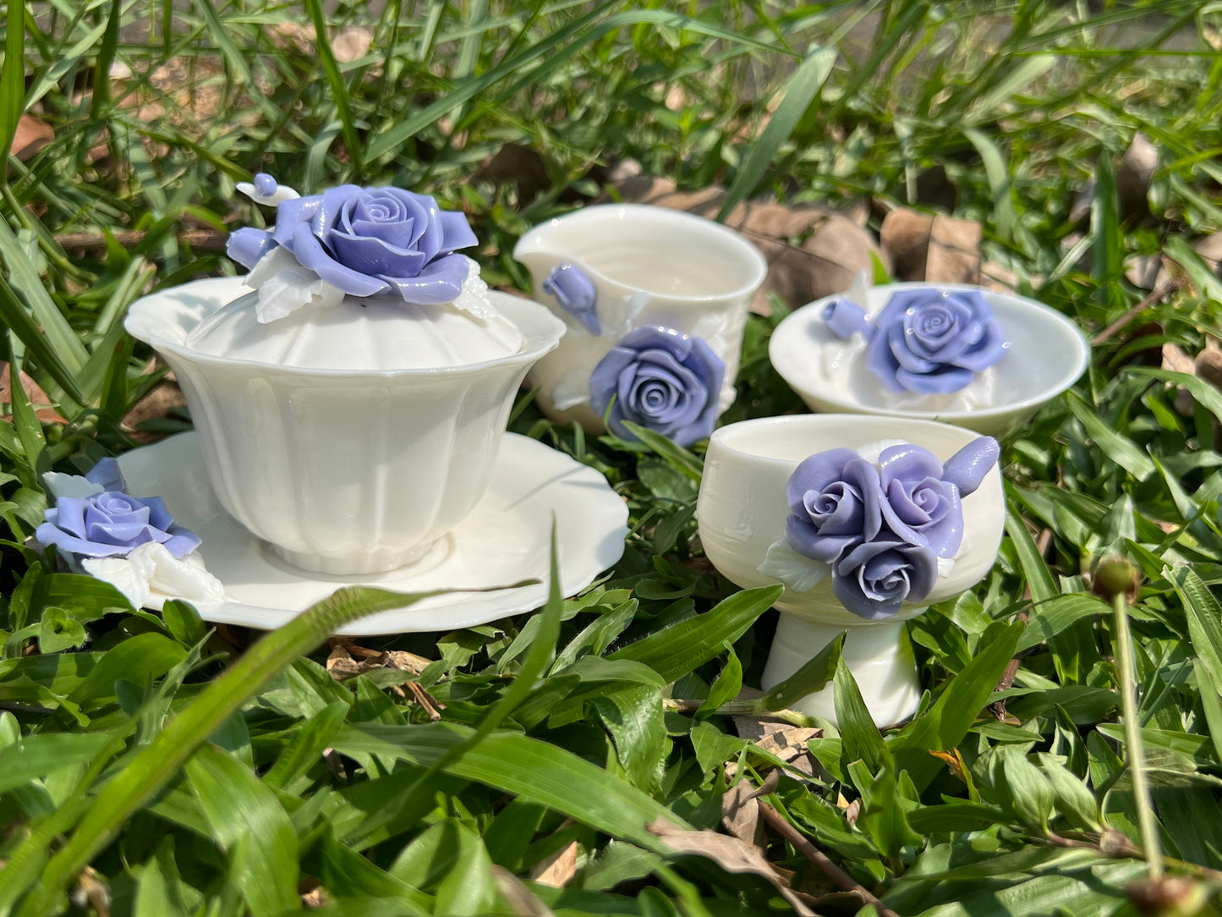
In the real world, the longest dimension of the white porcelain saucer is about 0.13 m.
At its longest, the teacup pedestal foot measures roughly 0.04 m.
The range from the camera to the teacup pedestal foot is 0.41 m.
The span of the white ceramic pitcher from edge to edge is 0.07 m.
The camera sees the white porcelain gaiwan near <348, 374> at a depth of 0.38 m.
